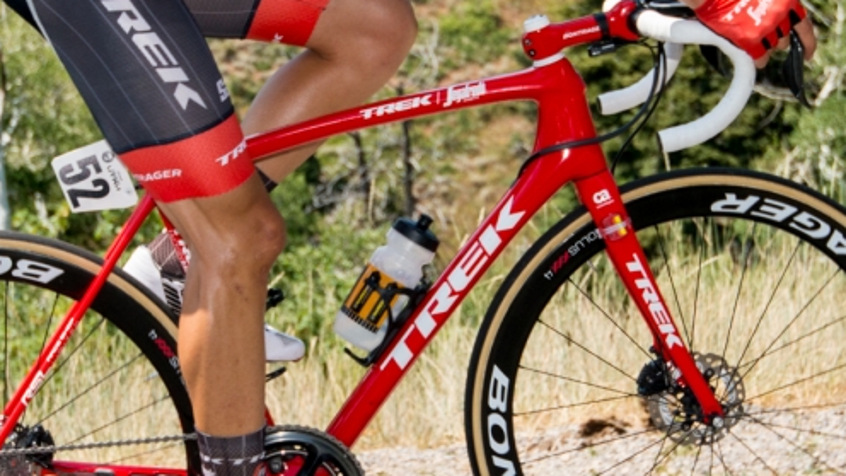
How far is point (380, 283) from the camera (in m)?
3.248
